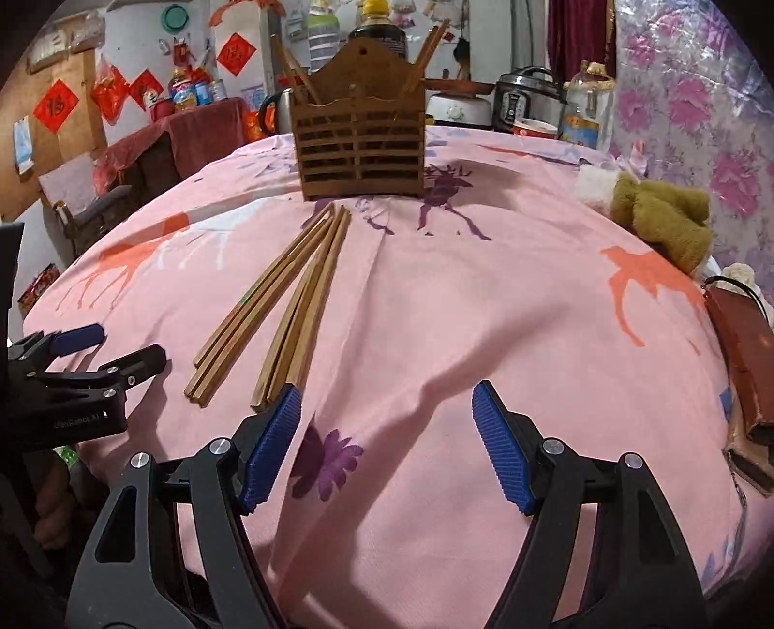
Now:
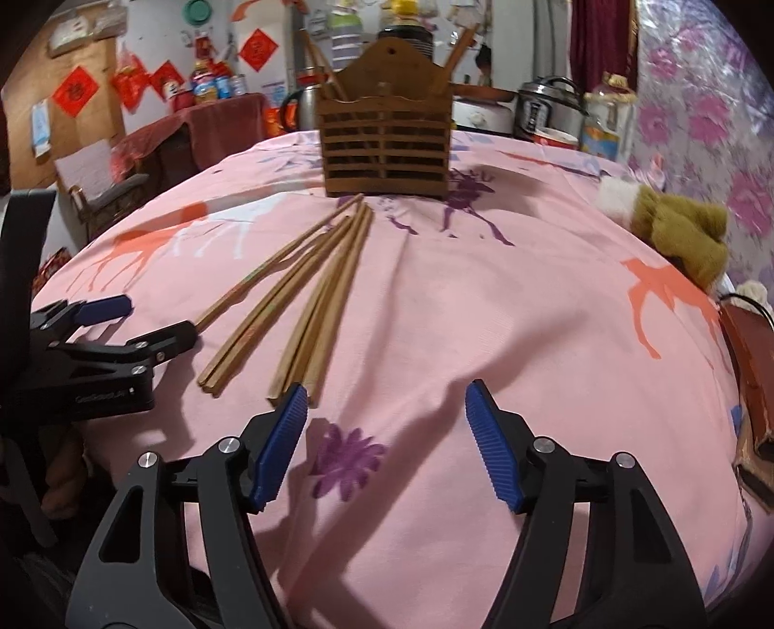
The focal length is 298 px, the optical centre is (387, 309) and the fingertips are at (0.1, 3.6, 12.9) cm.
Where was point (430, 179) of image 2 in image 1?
[406, 178]
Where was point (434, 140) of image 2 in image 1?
[408, 138]
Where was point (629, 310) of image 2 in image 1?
[611, 299]
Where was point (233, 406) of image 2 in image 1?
[221, 414]
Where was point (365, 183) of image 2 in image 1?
[341, 185]
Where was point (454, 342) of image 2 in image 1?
[431, 341]
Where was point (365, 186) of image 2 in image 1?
[341, 188]
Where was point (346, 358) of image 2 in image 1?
[324, 362]
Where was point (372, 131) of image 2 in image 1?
[346, 133]
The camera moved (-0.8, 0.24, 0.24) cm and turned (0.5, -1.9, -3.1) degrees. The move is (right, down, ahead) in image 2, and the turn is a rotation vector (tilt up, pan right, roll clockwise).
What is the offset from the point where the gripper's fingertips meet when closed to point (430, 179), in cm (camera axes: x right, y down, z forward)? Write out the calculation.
In image 1: (406, 178)
Lens distortion: small
With the camera's turn undone = (406, 178) rotated by (-0.5, 1.9, 3.1) degrees = (423, 182)
Shift in x = 423 - 430 = -7 px, too small to triangulate
Estimated depth ~ 29.9 cm
Right of the camera ~ 4.7 cm
Down from the camera ~ -14.1 cm
From the fingertips = (right, down, depth) - fingertips = (4.7, -14.1, 29.9) - (0.1, 3.6, 12.9) = (4.6, -17.7, 17.0) cm
Between the fingers? no
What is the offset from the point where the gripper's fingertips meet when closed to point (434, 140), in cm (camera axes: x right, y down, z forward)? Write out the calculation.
In image 1: (408, 138)
Lens distortion: too large to triangulate
Estimated depth ~ 26.9 cm
Right of the camera ~ 4.8 cm
Down from the camera ~ -17.4 cm
From the fingertips = (right, down, depth) - fingertips = (4.8, -17.4, 26.9) - (0.1, 3.6, 12.9) = (4.7, -21.0, 14.0) cm
Between the fingers? no
